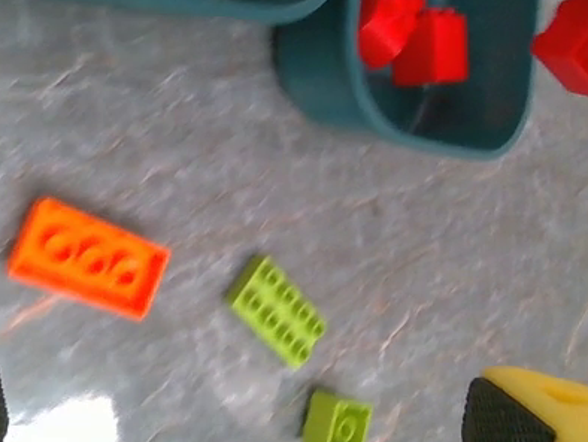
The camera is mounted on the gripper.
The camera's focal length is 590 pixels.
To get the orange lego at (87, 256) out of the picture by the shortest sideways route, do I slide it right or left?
left

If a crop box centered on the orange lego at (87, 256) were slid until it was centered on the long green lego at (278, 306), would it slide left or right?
right

